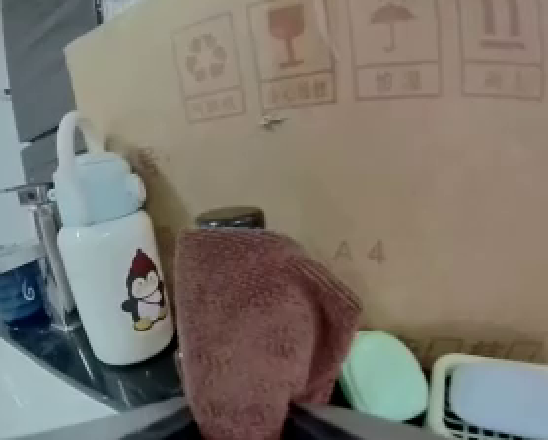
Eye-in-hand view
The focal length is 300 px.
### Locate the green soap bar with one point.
(385, 373)

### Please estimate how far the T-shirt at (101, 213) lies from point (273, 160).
I don't see any T-shirt in this image.

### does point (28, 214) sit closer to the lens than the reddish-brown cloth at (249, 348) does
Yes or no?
No

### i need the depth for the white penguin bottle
0.205 m

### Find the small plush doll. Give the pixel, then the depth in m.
I don't see the small plush doll anywhere in the frame.

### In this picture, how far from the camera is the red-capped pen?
I can't tell, because I don't see any red-capped pen.

